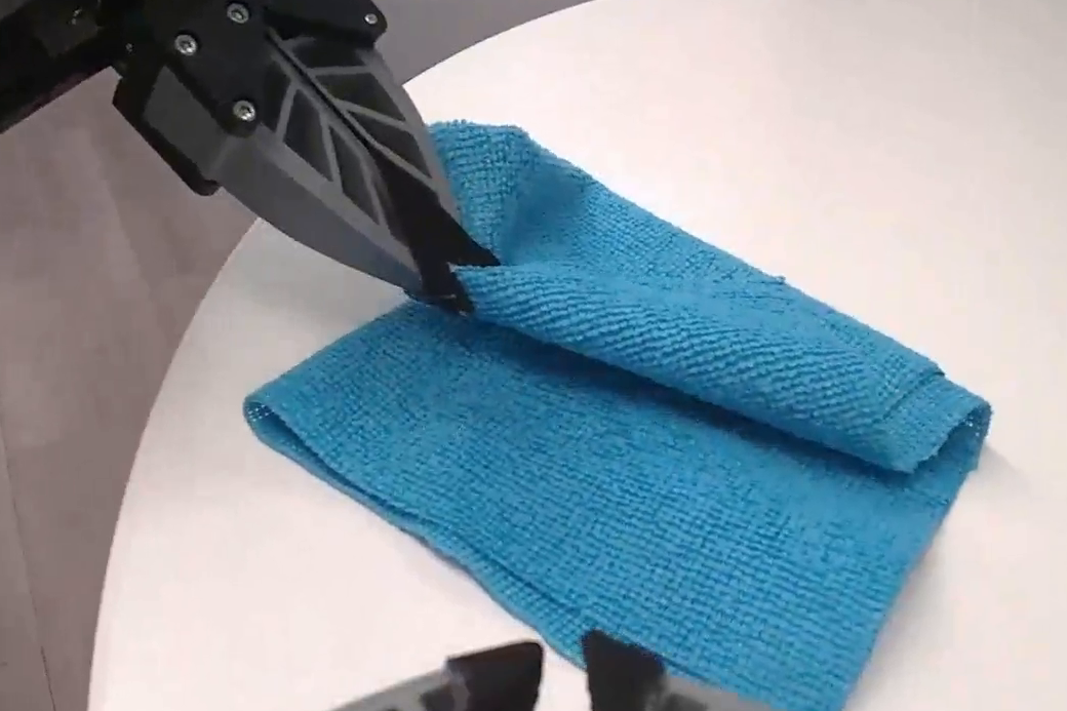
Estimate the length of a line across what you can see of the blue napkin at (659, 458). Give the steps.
Physical size ≈ 14.4 cm
Opposite edges: (394, 310), (897, 591)
Size in the image = √((897 - 394)² + (591 - 310)²) = 576 px
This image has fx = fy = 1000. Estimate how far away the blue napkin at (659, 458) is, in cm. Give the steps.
Distance = focal length · physical size / size in the image = 1000 · 14.4 / 576 = 25.0 cm
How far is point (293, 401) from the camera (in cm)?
23.8
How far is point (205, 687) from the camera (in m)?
0.182
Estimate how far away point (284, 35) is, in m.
0.226
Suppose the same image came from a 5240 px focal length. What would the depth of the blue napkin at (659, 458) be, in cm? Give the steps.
Distance = focal length · physical size / size in the image = 5240 · 14.4 / 576 = 131.0 cm
